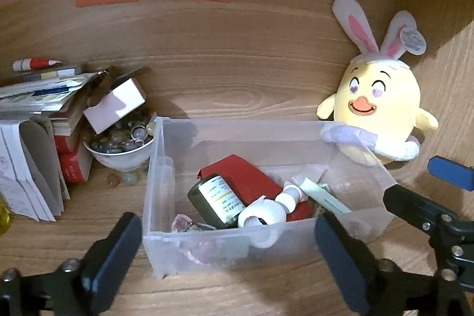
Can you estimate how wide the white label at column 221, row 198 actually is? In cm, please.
2.5

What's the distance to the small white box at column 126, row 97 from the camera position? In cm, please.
26.0

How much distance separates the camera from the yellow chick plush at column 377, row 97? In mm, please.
297

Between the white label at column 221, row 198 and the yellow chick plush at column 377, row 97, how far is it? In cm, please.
26.2

